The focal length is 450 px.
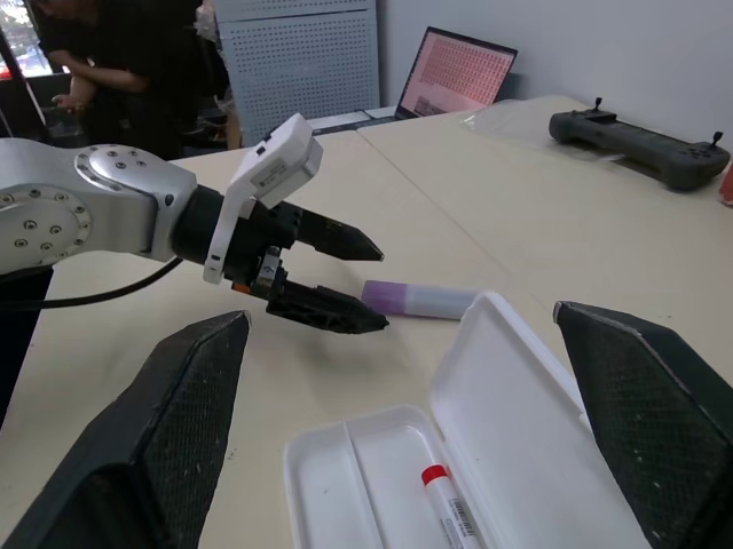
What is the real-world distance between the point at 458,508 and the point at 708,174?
1.674 feet

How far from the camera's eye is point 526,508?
20.4 centimetres

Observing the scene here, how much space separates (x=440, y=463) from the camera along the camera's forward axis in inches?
10.01

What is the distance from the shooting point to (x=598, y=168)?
22.63 inches

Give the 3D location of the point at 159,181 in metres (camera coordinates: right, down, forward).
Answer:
(-0.116, -0.054, 0.259)

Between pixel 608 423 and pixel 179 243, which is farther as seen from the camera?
pixel 179 243

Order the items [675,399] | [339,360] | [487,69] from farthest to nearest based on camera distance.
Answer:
[487,69], [339,360], [675,399]

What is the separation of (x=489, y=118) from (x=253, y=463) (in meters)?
0.67

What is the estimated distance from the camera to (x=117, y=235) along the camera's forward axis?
0.833ft

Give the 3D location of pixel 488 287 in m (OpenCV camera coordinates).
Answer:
(0.108, 0.011, 0.383)

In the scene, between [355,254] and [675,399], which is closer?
[675,399]

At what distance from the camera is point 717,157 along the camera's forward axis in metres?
0.52

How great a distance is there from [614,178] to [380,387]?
432mm

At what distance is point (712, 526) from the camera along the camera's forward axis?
2.42 inches

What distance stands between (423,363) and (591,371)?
0.23m

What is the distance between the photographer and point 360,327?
0.916 feet

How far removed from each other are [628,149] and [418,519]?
553mm

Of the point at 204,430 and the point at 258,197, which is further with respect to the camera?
the point at 258,197

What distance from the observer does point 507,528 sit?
213 millimetres

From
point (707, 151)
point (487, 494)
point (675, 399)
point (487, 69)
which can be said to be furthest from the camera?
point (487, 69)

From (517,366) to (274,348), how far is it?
18.2 cm

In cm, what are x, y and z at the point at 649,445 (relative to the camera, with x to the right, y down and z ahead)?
(4.6, 2.7, 7.1)

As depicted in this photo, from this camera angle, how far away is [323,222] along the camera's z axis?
13.04 inches
